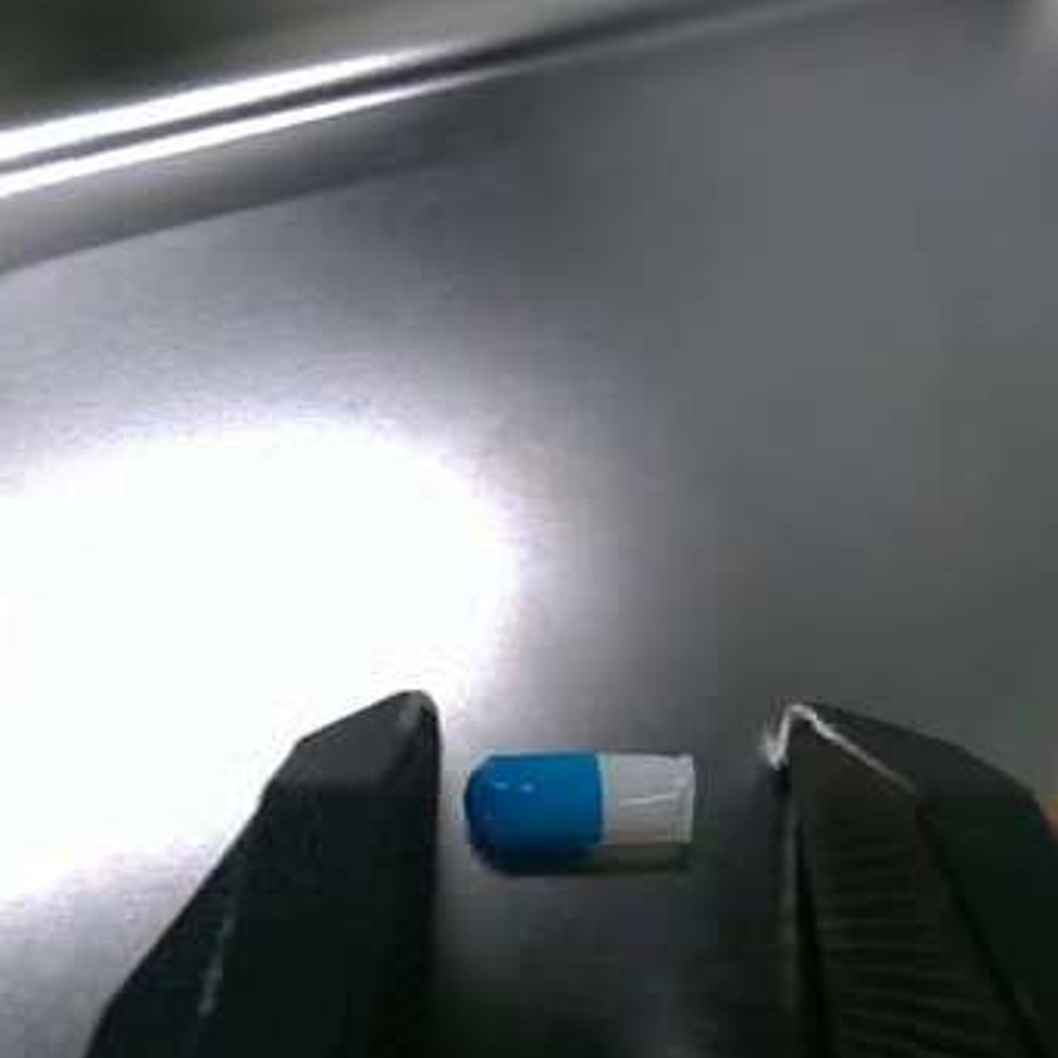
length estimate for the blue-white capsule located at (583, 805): 19 mm.
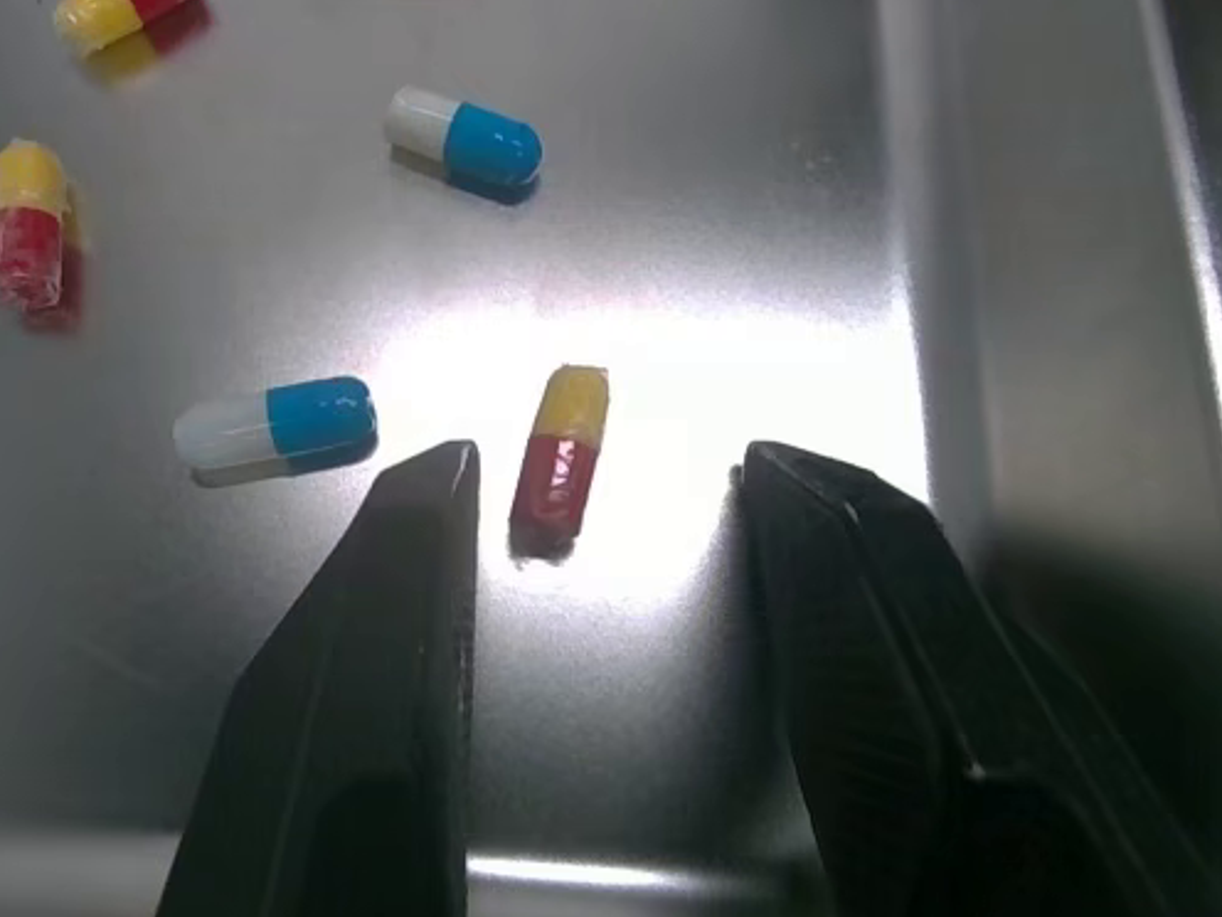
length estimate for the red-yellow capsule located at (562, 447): 21 mm.
